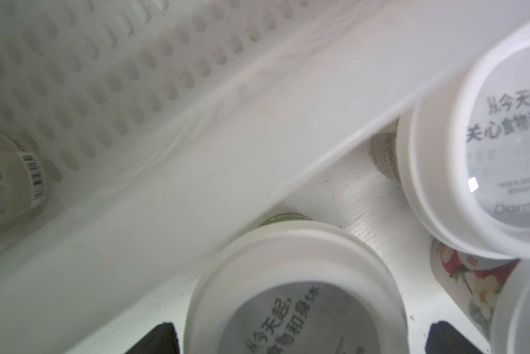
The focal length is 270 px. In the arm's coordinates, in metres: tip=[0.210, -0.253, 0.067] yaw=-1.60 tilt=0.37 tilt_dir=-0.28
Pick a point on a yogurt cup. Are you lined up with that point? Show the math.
Yogurt cup: at (297, 339)
Going straight down, the gripper lands at: (304, 335)
Error right in the picture ≈ -0.003 m
Error up in the picture ≈ 0.004 m
Picture right, in the arm's axes = (cos(yaw), sin(yaw)) = (cos(-1.60), sin(-1.60)) = (-0.029, -1.000)
Picture up, in the arm's axes = (-sin(yaw), cos(yaw)) = (1.000, -0.029)
Move = error right × picture right + error up × picture up = -0.003 × (-0.029, -1.000) + 0.004 × (1.000, -0.029) = (0.004, 0.003) m
Target = tip + move = (0.210, -0.253) + (0.004, 0.003) = (0.214, -0.250) m
Length of the move = √(0.004² + 0.003²) = 0.005 m
Lined up (within 0.02 m)? 0.005 < 0.02, so yes
